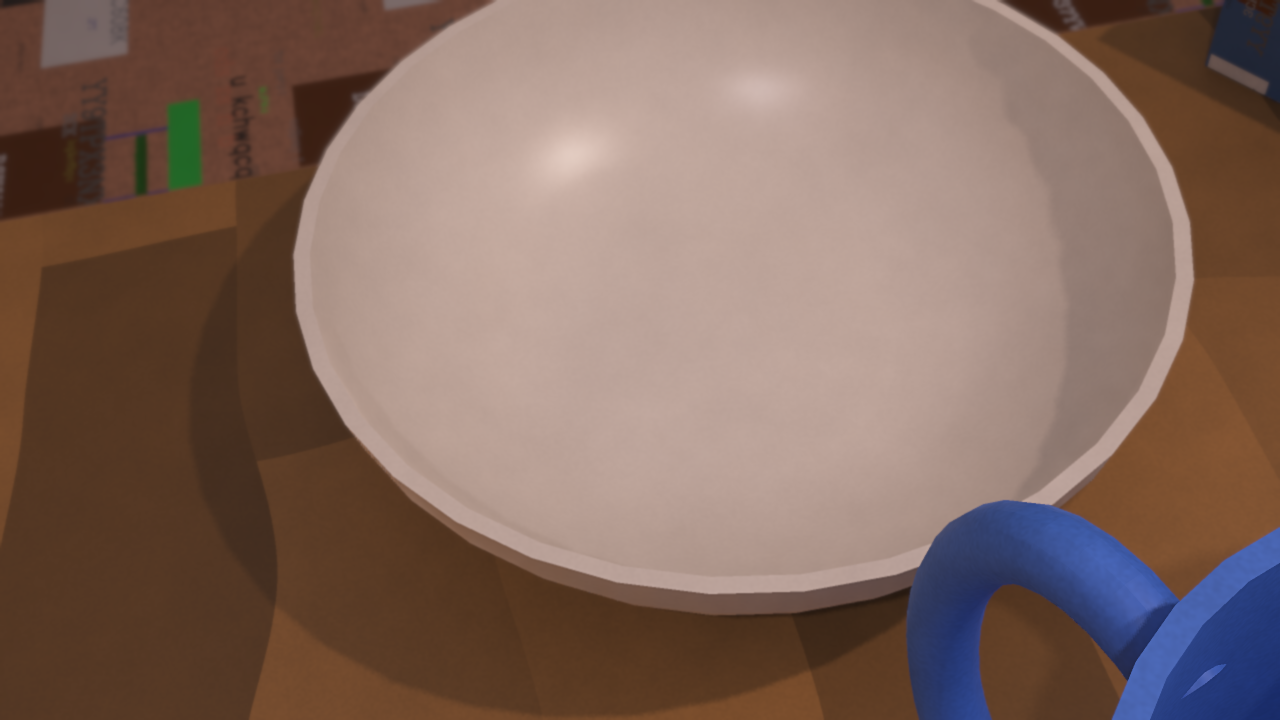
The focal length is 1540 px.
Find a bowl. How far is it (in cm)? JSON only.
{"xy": [740, 286], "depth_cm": 32.3}
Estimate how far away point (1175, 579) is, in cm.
27.8
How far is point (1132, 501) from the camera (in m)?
0.289
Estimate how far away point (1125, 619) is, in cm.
16.4
